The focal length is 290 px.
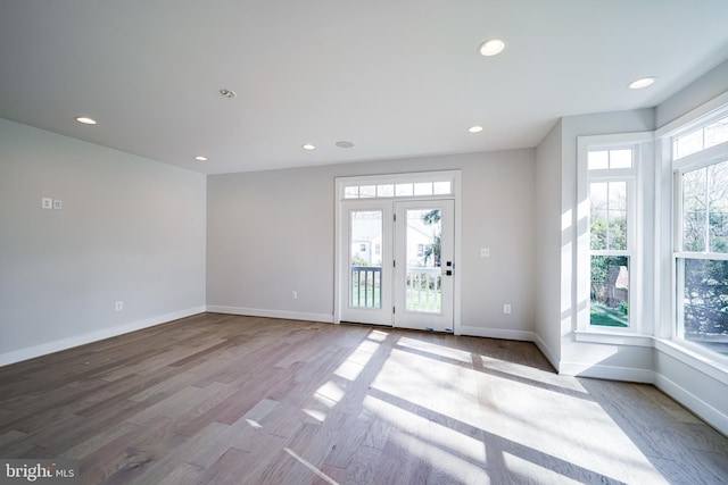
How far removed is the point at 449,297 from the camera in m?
4.20

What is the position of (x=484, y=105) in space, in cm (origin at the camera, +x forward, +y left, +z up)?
(267, -112, 128)

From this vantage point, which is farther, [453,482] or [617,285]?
[617,285]

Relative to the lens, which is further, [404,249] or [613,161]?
[404,249]

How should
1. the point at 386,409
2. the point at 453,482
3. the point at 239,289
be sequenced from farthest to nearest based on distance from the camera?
the point at 239,289
the point at 386,409
the point at 453,482

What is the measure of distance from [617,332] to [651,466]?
4.59 feet

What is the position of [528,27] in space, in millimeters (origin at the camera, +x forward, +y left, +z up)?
(1699, -972, 1271)

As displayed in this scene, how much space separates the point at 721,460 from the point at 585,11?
279 cm

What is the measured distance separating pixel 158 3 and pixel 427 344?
391cm

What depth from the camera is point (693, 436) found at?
6.46 ft

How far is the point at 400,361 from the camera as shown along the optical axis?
126 inches

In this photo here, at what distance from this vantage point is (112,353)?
3375 mm

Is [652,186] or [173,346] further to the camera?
[173,346]

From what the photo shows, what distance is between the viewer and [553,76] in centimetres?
221

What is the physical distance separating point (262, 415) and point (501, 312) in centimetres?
327

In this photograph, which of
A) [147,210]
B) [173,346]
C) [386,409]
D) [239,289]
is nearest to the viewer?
[386,409]

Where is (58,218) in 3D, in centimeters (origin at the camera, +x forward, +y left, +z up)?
(351, 373, 29)

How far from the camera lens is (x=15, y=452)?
5.88 ft

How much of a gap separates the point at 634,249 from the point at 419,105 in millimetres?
2490

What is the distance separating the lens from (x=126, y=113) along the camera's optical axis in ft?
9.40

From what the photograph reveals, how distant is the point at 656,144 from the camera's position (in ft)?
8.72

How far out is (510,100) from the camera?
8.47 feet

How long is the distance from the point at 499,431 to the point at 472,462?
1.41 feet
